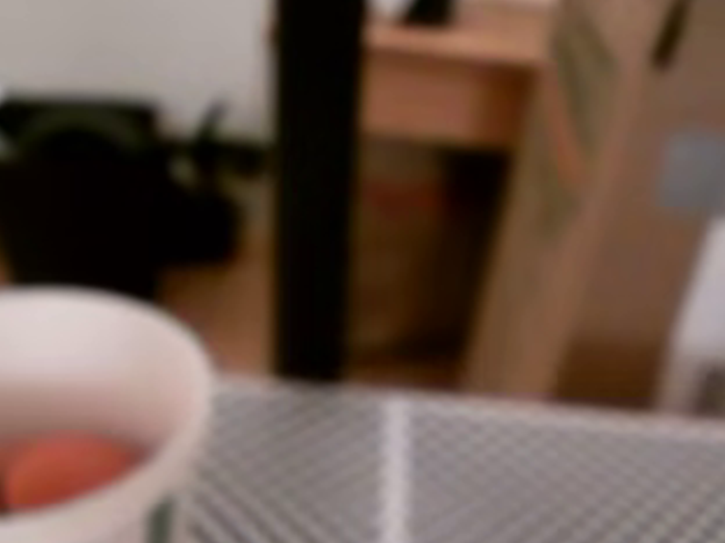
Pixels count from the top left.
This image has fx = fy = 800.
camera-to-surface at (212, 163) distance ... 1.179 m
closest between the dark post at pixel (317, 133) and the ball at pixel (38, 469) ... The ball
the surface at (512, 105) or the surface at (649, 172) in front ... The surface at (649, 172)
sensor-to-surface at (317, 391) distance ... 0.334 m
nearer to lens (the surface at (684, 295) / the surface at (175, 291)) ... The surface at (684, 295)
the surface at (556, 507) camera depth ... 0.294 m
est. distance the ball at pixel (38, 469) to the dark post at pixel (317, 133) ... 0.154 m
